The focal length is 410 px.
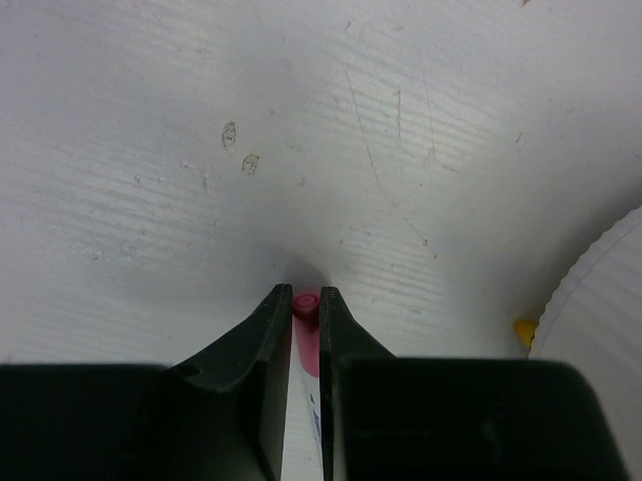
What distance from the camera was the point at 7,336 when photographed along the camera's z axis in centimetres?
14.8

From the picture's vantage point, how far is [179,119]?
0.413 feet

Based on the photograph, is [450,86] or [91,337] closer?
[450,86]

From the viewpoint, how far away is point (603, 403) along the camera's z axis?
0.363 ft

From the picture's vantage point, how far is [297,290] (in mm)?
151

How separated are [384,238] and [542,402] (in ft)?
0.379

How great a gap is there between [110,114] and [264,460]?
4.17 inches

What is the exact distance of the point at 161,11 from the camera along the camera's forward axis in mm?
115

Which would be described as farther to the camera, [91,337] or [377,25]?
[91,337]

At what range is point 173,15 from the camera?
115 mm

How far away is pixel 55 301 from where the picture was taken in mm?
144

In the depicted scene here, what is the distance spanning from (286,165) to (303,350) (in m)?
0.069

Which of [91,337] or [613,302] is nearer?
[613,302]

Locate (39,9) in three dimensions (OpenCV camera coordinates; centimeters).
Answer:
(-7.7, -6.3, 11.2)

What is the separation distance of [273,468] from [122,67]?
0.116 meters

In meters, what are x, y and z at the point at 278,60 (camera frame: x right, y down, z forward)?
(-0.012, -0.053, 0.122)

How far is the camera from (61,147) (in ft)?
0.412

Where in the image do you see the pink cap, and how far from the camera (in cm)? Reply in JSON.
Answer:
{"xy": [305, 306], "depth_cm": 14.5}
